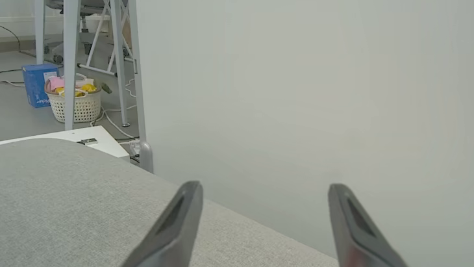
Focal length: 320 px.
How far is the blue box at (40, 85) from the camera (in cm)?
157.0
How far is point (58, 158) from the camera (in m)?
0.51
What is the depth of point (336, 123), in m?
0.51
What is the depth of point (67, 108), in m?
1.21
